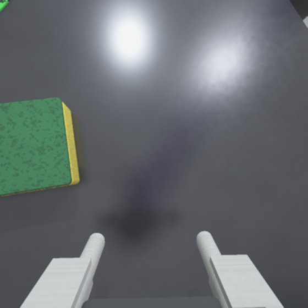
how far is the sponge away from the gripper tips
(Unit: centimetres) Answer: 10.9
